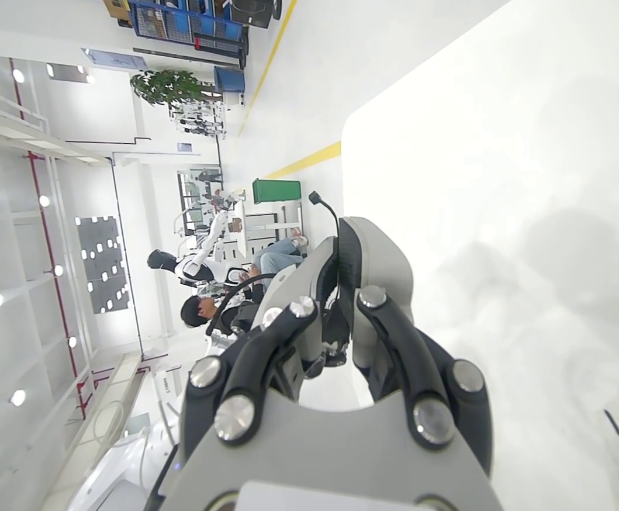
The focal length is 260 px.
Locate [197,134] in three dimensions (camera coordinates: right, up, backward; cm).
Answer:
(-253.2, 281.6, -607.9)

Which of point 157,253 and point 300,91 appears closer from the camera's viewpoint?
point 300,91

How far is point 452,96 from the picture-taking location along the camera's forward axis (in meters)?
0.252

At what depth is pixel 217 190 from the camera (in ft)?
20.423

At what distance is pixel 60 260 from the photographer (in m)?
5.847

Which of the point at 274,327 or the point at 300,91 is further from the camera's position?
the point at 300,91

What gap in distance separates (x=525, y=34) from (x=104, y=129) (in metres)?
7.705

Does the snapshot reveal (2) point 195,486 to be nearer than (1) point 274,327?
Yes

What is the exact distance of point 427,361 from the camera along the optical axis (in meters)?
0.067

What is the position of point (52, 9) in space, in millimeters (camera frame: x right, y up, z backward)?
(-3361, 3263, -3525)

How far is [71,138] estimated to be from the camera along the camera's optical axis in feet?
19.091

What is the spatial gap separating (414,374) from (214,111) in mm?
6438

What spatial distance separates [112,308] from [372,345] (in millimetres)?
7567

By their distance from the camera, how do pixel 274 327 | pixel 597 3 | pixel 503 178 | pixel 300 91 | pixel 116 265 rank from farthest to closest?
pixel 116 265
pixel 300 91
pixel 503 178
pixel 597 3
pixel 274 327

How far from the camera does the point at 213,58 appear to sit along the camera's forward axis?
423.2cm

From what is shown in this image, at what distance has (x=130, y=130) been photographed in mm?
5987

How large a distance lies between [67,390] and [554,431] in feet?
24.918

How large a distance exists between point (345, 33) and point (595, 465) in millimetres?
2109

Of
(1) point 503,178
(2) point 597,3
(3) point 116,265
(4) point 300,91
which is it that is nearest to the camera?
(2) point 597,3

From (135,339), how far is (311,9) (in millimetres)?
7039

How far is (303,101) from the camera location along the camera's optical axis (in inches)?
91.65

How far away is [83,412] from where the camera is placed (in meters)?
5.862

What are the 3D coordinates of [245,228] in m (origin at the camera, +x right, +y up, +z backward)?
(-0.652, 0.296, -2.809)
